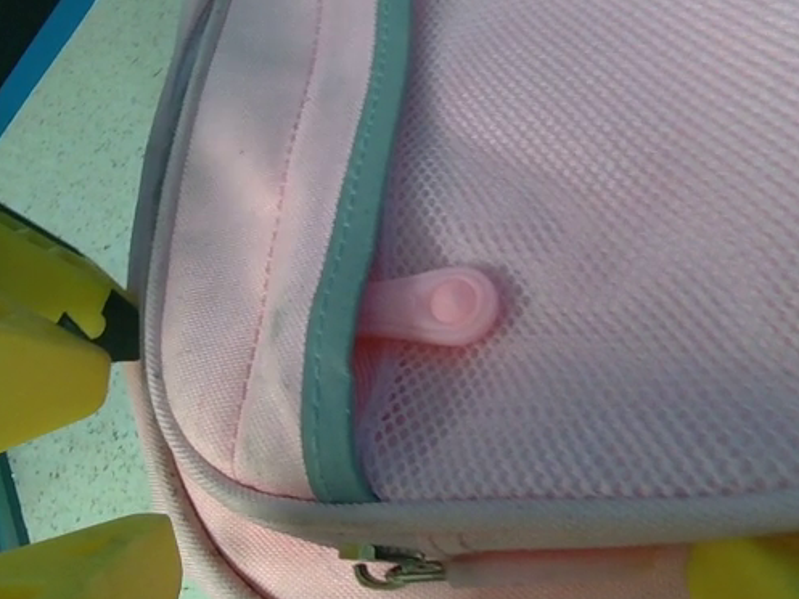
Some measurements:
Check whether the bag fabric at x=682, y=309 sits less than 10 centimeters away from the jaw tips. Yes
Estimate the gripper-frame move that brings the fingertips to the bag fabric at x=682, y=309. Right 3.5 centimeters, then up 3.4 centimeters, then forward 1.1 centimeters
